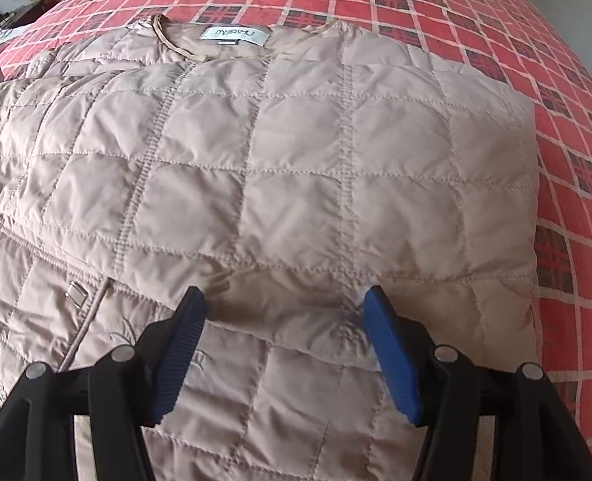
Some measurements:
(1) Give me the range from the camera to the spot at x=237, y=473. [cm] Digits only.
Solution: 10.5
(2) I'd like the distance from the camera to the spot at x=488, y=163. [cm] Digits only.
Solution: 14.7
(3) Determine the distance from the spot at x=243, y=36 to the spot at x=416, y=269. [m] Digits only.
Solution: 0.235
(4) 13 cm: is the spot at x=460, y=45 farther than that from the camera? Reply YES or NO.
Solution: YES
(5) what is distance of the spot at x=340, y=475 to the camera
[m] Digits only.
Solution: 0.104
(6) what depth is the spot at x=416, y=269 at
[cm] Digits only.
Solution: 13.5
